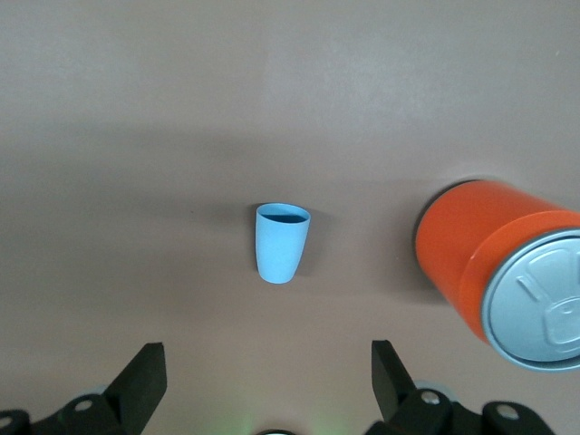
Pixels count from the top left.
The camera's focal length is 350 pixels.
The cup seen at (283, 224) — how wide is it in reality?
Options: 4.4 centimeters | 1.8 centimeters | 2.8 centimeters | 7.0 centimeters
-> 7.0 centimeters
